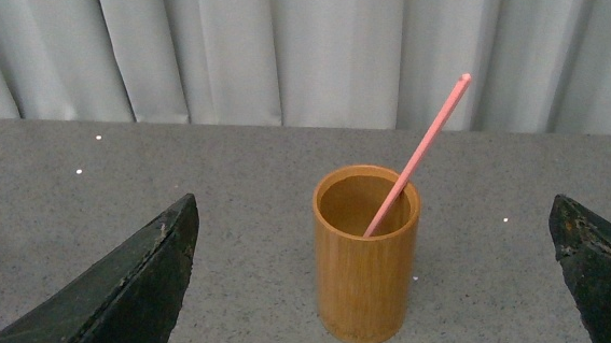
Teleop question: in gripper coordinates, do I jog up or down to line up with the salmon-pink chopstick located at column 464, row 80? It's down.
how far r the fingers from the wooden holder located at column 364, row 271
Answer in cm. 22.0 cm away.
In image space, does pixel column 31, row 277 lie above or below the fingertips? In the photo, pixel column 31, row 277 is below the fingertips.
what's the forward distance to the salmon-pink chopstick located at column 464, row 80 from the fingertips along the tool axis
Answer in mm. 202 mm more.
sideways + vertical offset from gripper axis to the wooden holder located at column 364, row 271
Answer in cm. It's 1.6 cm to the right and 17.9 cm down.
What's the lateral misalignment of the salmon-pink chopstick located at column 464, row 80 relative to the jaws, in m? About 0.088 m to the right, I think.
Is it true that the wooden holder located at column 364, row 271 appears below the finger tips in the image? Yes.
